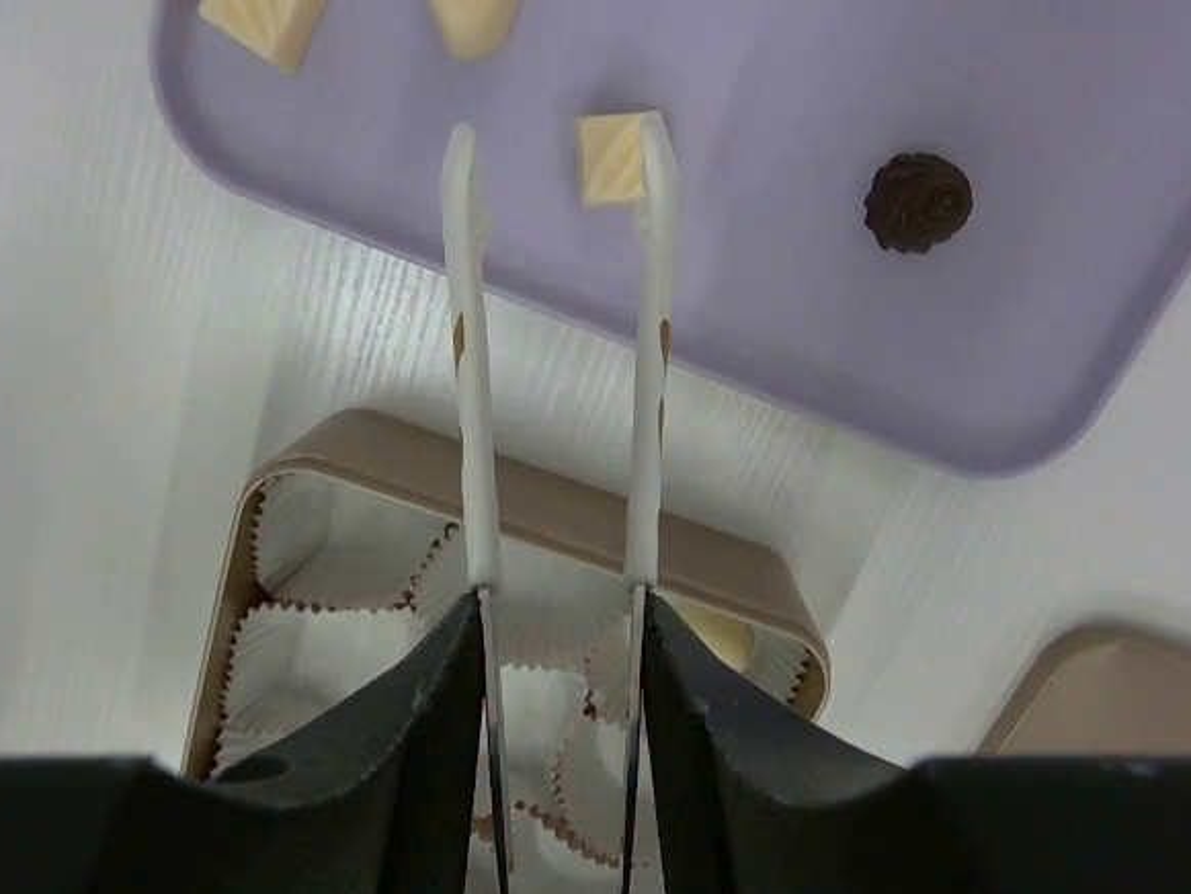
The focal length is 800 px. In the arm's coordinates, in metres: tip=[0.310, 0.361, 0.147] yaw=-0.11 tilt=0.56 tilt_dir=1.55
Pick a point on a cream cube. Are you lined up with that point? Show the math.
Cream cube: at (267, 35)
Spot straight below the gripper: (583, 437)
Offset right in the image: about -0.087 m
Offset up in the image: about 0.120 m
Image right, in the arm's axes = (cos(yaw), sin(yaw)) = (cos(-0.11), sin(-0.11)) = (0.994, -0.110)
Image up, in the arm's axes = (-sin(yaw), cos(yaw)) = (0.110, 0.994)
Move = offset right * image right + offset up * image up = -0.087 * (0.994, -0.110) + 0.120 * (0.110, 0.994) = (-0.073, 0.129) m
New position = tip + move = (0.310, 0.361) + (-0.073, 0.129) = (0.237, 0.490) m
Distance to move = sqrt((-0.073)^2 + 0.129^2) = 0.148 m
Lined up (within 0.02 m)? 0.148 >= 0.02, so no
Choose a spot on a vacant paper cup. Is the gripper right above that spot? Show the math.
Vacant paper cup: at (339, 544)
Spot straight below the gripper: (583, 437)
Offset right in the image: about -0.087 m
Offset up in the image: about -0.040 m
Image right, in the arm's axes = (cos(yaw), sin(yaw)) = (cos(-0.11), sin(-0.11)) = (0.994, -0.110)
Image up, in the arm's axes = (-sin(yaw), cos(yaw)) = (0.110, 0.994)
Move = offset right * image right + offset up * image up = -0.087 * (0.994, -0.110) + (-0.040) * (0.110, 0.994) = (-0.091, -0.030) m
New position = tip + move = (0.310, 0.361) + (-0.091, -0.030) = (0.219, 0.331) m
Distance to move = sqrt((-0.091)^2 + (-0.030)^2) = 0.096 m
Lined up (within 0.02 m)? 0.096 >= 0.02, so no
